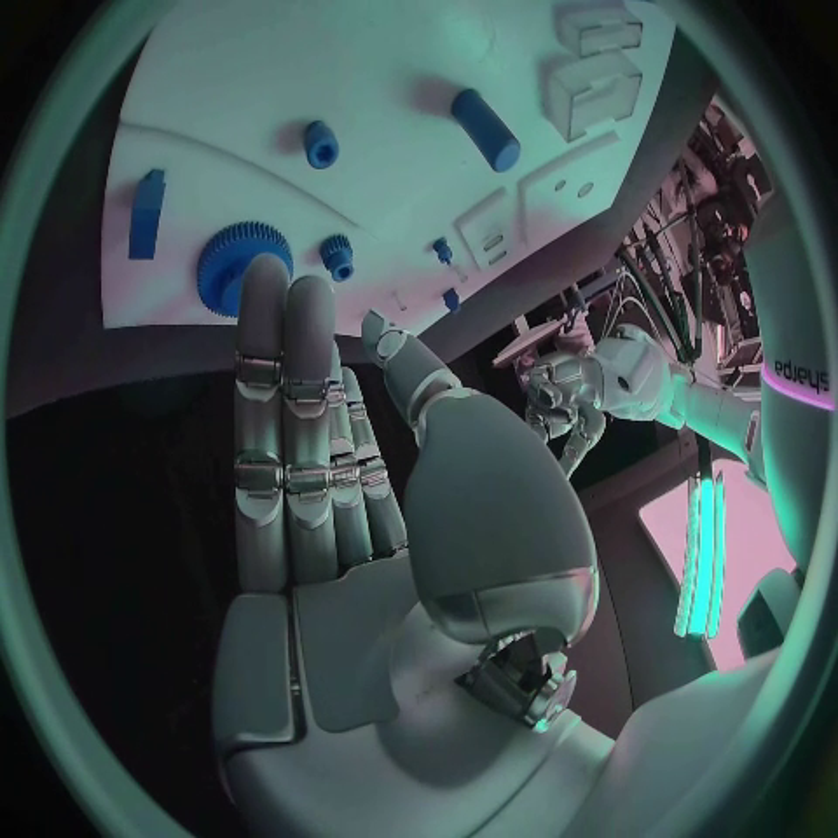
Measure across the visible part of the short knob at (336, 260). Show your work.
True size ≈ 2.7 cm
Edges: (334, 236), (338, 281)
Size in pixels = √((338 - 334)² + (281 - 236)²) = 45 px
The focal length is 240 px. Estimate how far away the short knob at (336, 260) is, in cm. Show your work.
Depth = focal length · true size / size in pixels = 240 · 2.7 / 45 = 14.4 cm
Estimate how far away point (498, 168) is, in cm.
8.0
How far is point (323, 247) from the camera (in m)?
0.14
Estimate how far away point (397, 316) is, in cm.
30.7
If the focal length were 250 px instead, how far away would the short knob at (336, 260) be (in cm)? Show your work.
Depth = focal length · true size / size in pixels = 250 · 2.7 / 45 = 15.0 cm
